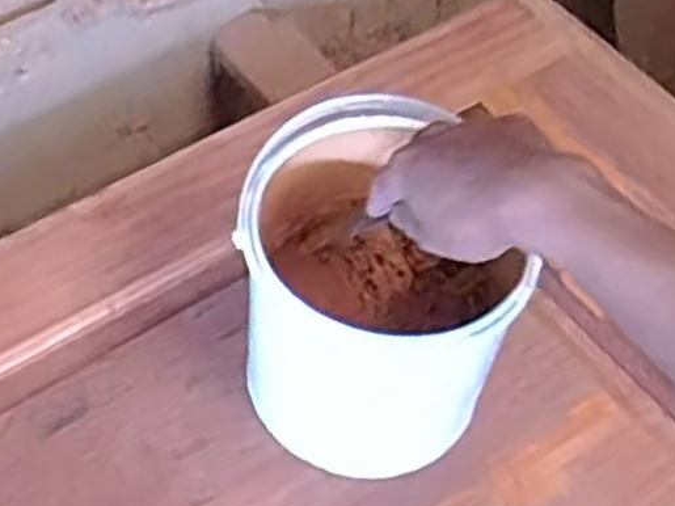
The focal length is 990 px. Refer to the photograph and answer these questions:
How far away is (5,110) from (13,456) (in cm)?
39.4

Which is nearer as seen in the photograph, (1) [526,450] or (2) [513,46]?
(1) [526,450]

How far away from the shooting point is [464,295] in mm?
687

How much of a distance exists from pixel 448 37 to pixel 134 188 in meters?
0.369

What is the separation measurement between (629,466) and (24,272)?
0.497 m

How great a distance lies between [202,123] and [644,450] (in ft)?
2.169

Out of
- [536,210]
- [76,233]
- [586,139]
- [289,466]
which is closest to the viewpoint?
[536,210]

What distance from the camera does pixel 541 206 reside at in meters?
0.458

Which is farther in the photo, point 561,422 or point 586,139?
point 586,139

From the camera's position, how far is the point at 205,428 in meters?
0.722

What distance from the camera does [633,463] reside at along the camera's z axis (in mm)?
739

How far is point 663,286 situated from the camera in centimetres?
43.3

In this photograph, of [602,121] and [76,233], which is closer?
[76,233]

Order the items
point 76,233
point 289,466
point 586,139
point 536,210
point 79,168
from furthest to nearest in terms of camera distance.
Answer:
point 79,168 → point 586,139 → point 76,233 → point 289,466 → point 536,210

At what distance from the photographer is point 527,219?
1.512 ft

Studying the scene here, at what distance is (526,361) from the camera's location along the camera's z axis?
0.755m

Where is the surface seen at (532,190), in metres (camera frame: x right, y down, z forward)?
(0.091, -0.029, 0.464)

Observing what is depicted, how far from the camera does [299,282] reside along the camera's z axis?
2.269 ft

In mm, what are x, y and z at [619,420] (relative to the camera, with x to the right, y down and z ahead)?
(215, 128, 756)

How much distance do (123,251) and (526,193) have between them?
1.397 feet

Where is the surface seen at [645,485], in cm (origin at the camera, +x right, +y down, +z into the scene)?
(22.8, 17.2, 73.1)

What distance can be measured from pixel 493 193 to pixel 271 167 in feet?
0.636

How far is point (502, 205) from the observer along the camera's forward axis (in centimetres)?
46.7
